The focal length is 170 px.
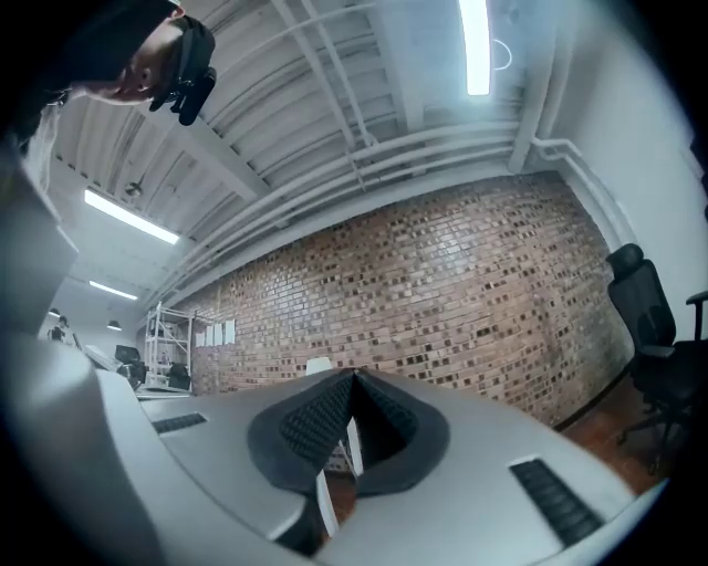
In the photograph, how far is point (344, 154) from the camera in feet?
4.76

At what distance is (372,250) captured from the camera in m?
1.41

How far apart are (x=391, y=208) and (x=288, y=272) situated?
1204mm

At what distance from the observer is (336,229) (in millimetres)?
1614

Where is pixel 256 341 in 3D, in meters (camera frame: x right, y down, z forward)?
(-1.014, 0.601, 1.530)

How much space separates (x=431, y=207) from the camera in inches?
53.34

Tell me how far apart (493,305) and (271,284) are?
200.7 centimetres

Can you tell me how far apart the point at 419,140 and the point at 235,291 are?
2.54m

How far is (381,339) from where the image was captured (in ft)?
3.85

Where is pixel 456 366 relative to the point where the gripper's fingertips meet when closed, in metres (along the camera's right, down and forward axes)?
(0.693, 0.509, 0.846)

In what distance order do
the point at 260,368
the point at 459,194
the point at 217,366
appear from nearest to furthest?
the point at 459,194, the point at 260,368, the point at 217,366

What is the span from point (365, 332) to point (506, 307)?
3.454 ft

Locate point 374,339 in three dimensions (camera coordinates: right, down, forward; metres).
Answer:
(0.149, 0.420, 1.188)

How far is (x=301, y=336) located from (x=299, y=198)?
1.25m

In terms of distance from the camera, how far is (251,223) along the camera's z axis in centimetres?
155.1

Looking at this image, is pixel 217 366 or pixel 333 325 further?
pixel 217 366

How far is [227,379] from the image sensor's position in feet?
4.99

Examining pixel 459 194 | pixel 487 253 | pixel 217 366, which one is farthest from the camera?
pixel 217 366

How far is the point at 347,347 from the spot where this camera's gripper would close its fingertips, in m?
1.21

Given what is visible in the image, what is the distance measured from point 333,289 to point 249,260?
4.317ft

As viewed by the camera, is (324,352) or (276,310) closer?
(324,352)

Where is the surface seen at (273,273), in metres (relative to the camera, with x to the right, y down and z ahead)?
(-0.879, -0.103, 1.718)

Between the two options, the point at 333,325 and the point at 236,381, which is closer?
the point at 333,325

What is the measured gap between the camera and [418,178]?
1483mm

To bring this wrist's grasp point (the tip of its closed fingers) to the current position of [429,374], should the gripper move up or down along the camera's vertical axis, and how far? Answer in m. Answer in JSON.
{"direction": "down", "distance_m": 0.567}

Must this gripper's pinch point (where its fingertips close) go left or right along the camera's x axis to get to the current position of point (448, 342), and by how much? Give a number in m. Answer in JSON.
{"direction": "right", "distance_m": 0.652}

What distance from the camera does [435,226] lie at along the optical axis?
50.89 inches
